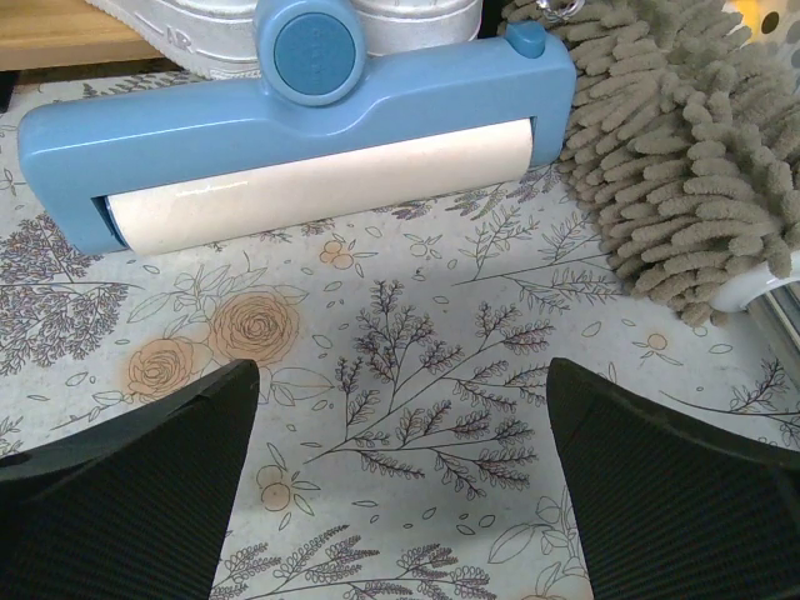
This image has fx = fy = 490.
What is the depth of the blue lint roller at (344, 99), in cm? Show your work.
Actual size ≈ 22.1 cm
Edges: (21, 167), (566, 53)
Size in pixels = √((566 - 21)² + (167 - 53)²) = 557 px
Depth = focal length × actual size / size in pixels = 490 × 22.1 / 557 = 19.4 cm
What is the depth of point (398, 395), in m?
0.20
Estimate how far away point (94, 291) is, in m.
0.22
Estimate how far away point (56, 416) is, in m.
0.19
